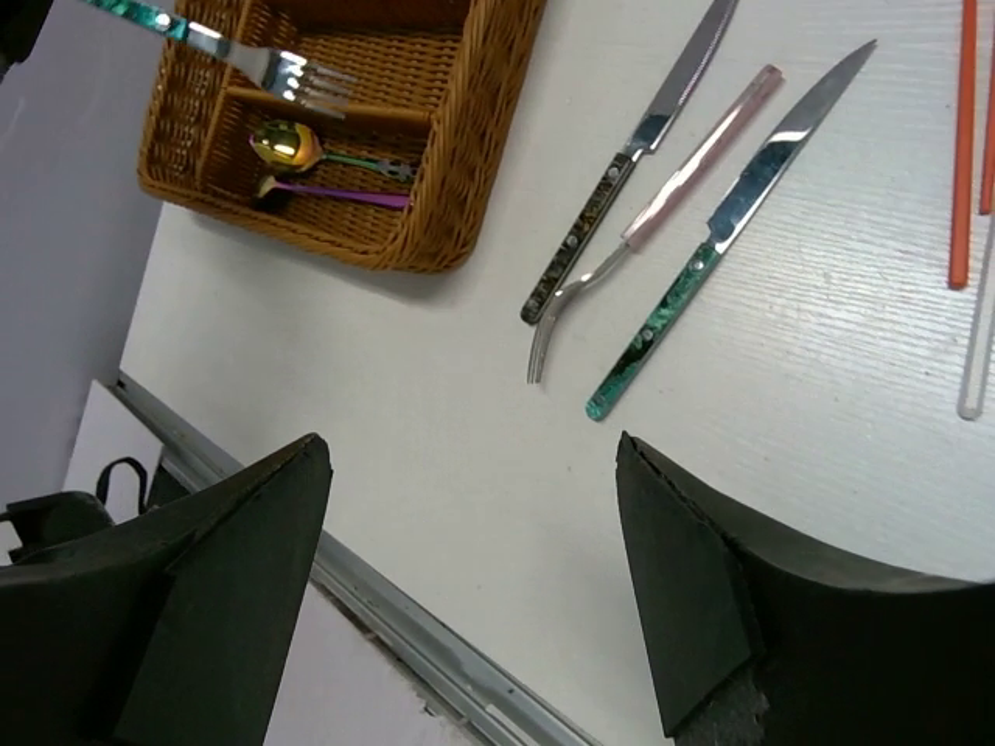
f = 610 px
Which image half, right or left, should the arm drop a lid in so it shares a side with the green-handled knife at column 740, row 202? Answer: Right
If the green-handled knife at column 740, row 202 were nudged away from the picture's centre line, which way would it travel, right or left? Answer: Right
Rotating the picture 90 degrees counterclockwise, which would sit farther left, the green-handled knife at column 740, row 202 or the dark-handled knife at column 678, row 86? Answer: The dark-handled knife
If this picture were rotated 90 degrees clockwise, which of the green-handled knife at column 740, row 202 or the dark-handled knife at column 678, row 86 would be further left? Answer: The green-handled knife
